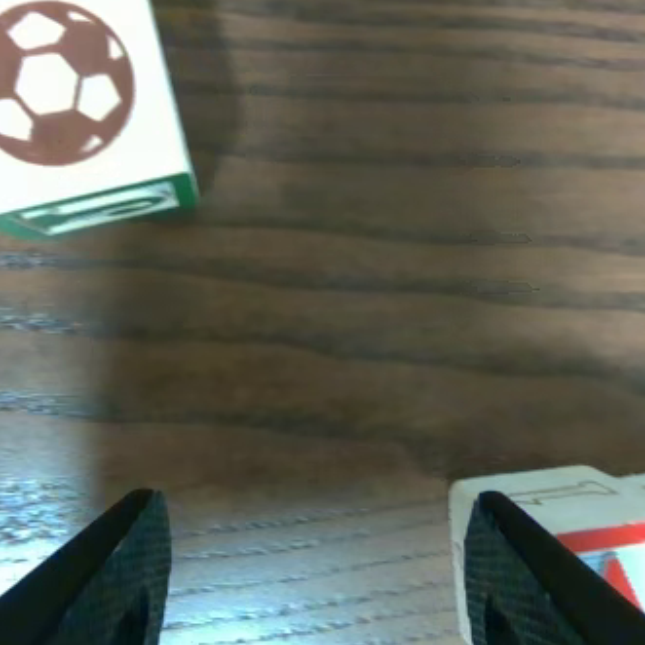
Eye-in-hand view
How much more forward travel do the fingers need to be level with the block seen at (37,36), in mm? 17 mm
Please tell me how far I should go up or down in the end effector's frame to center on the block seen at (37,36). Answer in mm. 67 mm up
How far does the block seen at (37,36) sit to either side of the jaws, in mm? 34 mm left
